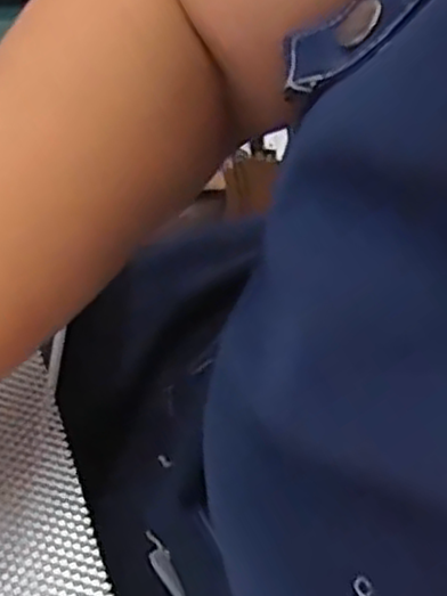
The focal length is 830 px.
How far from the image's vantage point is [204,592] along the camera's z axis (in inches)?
12.54

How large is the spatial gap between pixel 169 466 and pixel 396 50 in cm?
23.5

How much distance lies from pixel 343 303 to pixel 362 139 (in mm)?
40

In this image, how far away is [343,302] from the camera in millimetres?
204

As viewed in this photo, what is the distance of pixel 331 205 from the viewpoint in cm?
21.0

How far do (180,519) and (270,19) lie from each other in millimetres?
194

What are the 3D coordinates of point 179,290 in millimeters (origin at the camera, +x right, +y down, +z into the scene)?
(-26, -5, 484)

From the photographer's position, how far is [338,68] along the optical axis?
0.22m

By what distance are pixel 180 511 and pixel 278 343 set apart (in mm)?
130

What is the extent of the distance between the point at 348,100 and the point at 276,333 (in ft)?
0.23

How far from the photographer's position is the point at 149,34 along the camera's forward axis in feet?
0.91

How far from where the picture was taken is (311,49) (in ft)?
0.76

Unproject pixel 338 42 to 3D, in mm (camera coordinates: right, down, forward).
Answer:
(31, -70, 226)

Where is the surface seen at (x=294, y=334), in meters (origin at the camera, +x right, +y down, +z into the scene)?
(0.019, 0.010, 0.225)

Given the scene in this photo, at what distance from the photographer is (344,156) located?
20.2cm

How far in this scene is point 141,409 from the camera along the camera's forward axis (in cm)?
47.2

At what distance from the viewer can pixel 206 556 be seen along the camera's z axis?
32.6 cm
